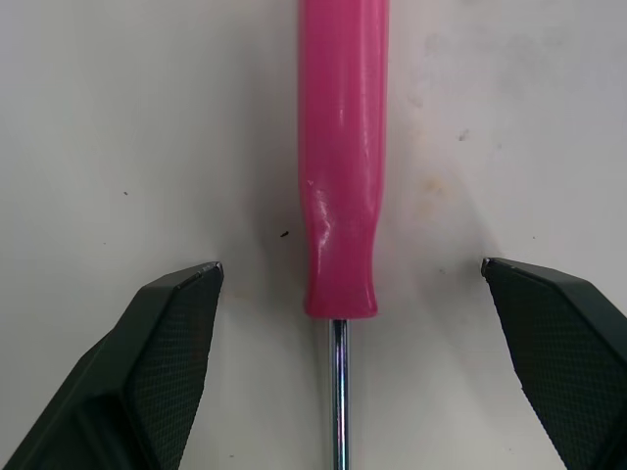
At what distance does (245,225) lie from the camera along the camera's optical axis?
0.10m

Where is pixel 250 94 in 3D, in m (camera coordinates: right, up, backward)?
(-0.017, 0.037, -0.096)

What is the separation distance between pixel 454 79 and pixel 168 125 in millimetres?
75

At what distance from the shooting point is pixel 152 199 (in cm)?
10.1

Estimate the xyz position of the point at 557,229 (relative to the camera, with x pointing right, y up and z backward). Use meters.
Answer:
(0.064, 0.003, -0.101)

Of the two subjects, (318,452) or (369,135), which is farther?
(318,452)

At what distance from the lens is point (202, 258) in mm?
102

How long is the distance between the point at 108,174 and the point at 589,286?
0.372 ft

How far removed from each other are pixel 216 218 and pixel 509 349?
78 millimetres

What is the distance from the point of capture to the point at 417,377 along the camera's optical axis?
10.3cm

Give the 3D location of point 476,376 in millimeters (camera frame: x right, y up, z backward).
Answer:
(43, -37, -103)

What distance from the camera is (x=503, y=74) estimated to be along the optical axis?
0.10m

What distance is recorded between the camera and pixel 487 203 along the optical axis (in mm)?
101

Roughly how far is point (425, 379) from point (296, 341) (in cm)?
3.6

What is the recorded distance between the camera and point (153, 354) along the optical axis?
0.06 m

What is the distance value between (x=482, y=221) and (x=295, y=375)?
0.07 metres

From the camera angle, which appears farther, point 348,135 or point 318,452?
point 318,452

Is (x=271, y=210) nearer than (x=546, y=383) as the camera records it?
No

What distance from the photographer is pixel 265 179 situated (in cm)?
9.9

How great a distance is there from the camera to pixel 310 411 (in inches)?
4.12

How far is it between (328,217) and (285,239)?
0.02 m
